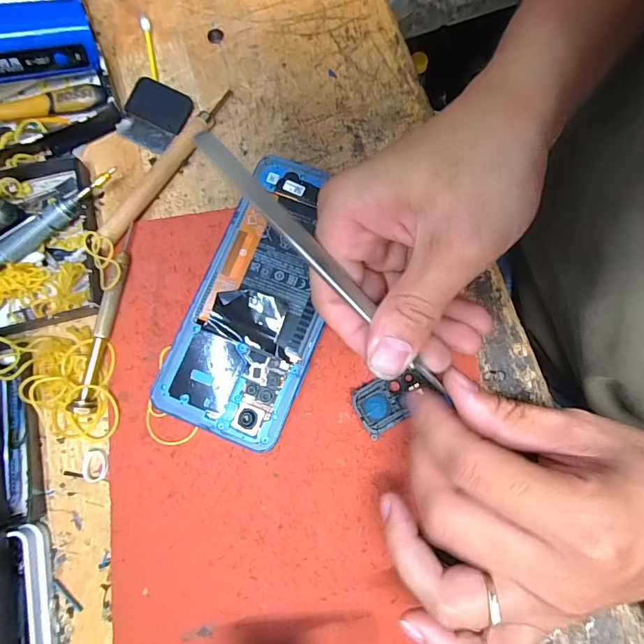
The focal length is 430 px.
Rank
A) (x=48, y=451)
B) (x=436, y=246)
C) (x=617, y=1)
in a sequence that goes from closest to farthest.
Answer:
(x=436, y=246)
(x=617, y=1)
(x=48, y=451)

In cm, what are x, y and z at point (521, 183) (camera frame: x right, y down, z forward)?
(7.2, -5.0, 15.4)

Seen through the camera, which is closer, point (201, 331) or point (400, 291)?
point (400, 291)

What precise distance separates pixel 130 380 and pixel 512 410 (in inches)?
7.68

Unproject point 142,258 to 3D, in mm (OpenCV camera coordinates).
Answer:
(-105, -37, 248)

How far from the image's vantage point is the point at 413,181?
0.160 m

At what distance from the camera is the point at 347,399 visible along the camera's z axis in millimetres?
228

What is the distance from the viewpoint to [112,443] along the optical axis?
0.227 metres

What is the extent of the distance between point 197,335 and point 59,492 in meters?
0.112

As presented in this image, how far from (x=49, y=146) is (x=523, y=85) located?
269mm

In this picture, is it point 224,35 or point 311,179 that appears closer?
point 311,179

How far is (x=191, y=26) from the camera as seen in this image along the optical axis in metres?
0.284

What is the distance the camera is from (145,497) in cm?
22.2

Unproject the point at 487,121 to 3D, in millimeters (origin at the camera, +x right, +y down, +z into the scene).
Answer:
(61, -74, 157)

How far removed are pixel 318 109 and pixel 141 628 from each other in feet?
1.000

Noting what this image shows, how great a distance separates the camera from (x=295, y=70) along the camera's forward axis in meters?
0.274

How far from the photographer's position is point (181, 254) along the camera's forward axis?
0.815 feet

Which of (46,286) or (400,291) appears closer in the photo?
(400,291)

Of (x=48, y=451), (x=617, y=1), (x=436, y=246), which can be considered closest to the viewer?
(x=436, y=246)

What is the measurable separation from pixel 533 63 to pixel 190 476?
9.50 inches

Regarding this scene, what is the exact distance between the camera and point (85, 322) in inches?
9.72

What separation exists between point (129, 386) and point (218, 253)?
0.088m

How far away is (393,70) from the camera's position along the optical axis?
271mm
